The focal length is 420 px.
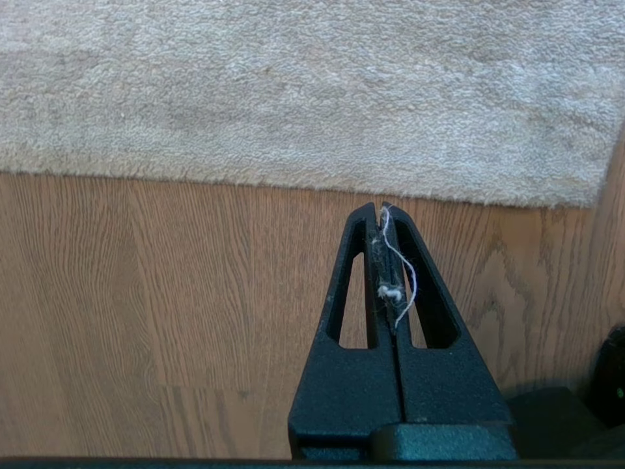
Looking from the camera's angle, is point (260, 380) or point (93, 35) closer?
point (93, 35)

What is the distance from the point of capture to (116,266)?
0.499 metres

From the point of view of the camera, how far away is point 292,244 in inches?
18.34

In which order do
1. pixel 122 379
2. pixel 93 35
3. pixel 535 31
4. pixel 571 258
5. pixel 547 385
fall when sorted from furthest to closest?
pixel 122 379 > pixel 547 385 > pixel 571 258 > pixel 93 35 > pixel 535 31

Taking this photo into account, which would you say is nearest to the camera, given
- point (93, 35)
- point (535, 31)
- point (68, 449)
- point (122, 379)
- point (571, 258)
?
point (535, 31)

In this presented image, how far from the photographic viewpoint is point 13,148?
0.447 metres

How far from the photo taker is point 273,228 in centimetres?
46.0

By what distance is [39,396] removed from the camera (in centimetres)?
61.6

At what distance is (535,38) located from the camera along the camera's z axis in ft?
1.170

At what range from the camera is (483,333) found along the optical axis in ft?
1.615

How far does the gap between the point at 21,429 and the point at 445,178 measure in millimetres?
705

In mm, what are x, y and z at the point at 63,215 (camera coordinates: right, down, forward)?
(-273, -20, 482)

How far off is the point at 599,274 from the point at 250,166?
400 millimetres

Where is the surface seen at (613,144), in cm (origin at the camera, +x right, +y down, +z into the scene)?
(29.1, -8.7, 38.6)

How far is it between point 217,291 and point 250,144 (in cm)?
18.1

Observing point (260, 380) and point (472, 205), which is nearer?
point (472, 205)

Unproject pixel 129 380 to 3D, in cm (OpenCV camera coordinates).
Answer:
(-24.2, 19.5, 57.5)

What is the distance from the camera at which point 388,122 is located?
1.301 ft

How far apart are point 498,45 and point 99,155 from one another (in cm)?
39.4

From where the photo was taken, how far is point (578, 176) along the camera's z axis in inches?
15.36

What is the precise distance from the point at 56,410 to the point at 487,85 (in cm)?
70.0

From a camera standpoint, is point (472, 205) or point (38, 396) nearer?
point (472, 205)

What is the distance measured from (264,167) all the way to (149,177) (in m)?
0.120
